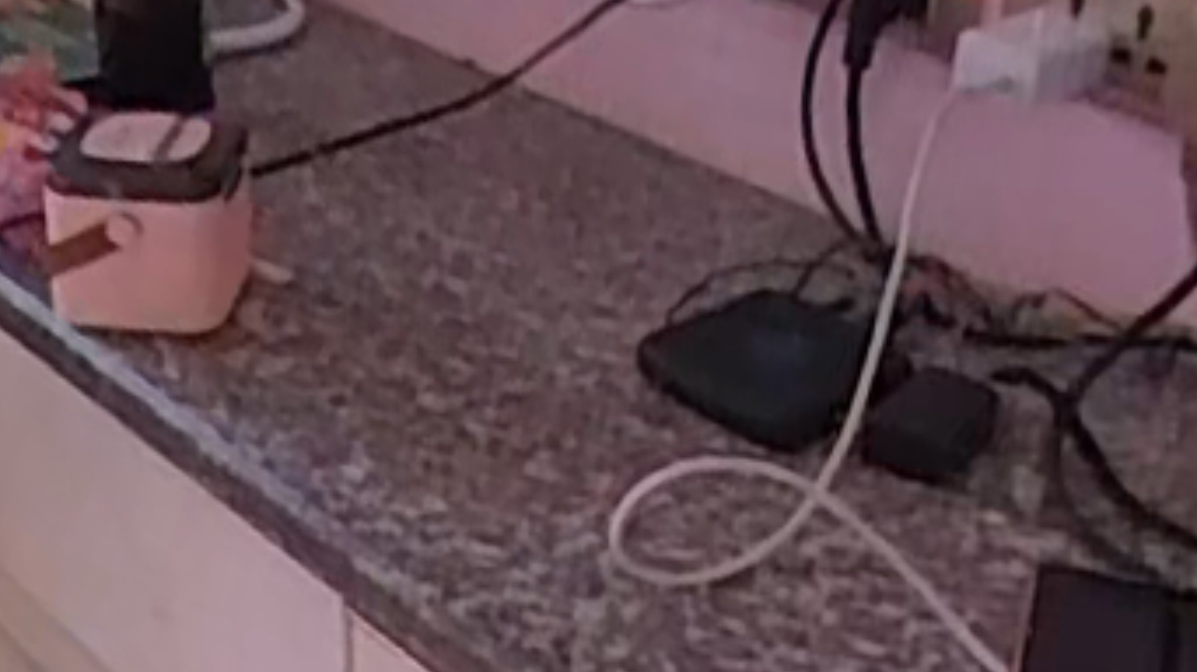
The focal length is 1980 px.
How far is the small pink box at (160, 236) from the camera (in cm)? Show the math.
Edge pixels: (151, 112), (151, 333)
Real size ≈ 11.3 cm
Apparent size = 333 − 112 = 221 px
Depth = focal length × real size ÷ apparent size = 1980 × 11.3 ÷ 221 = 101.2 cm
